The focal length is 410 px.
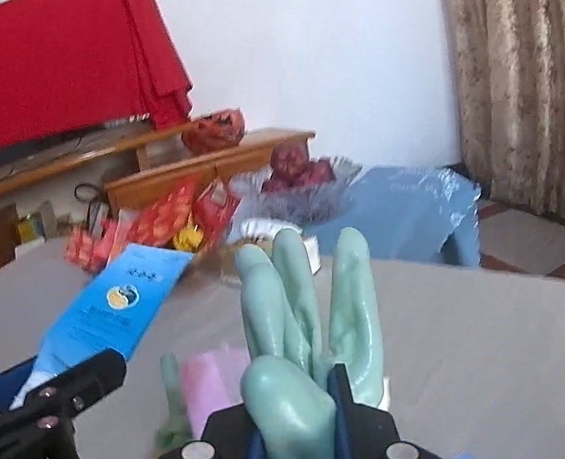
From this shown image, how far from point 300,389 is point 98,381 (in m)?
0.099

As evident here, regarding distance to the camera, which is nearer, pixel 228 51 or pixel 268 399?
pixel 268 399

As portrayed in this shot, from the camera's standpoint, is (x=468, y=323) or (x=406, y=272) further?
(x=406, y=272)

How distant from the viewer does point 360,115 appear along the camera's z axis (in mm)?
2133

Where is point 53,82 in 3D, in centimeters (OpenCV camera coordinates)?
(-82.1, -55.2, 122.9)

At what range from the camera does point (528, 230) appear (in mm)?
1720

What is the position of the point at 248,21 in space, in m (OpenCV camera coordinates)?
(-0.169, -0.995, 1.744)

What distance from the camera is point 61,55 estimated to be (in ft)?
3.972

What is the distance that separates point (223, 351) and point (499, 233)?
1.808 m

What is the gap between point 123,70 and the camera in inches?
51.77

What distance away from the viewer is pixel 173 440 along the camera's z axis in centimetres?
27.9

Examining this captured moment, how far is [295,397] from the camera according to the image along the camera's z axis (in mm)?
86

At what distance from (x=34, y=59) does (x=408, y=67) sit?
193.3 cm

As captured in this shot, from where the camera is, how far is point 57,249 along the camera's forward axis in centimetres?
93.6

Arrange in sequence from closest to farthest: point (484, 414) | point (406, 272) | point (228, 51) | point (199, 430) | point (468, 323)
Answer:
1. point (199, 430)
2. point (484, 414)
3. point (468, 323)
4. point (406, 272)
5. point (228, 51)

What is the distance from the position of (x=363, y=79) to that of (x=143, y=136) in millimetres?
1293

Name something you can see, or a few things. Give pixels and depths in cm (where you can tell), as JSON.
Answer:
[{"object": "pink pack", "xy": [211, 380], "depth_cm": 28.1}, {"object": "green rubber glove", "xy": [304, 335]}, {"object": "fruit dish", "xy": [298, 177], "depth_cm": 77.4}]

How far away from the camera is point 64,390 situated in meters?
0.126
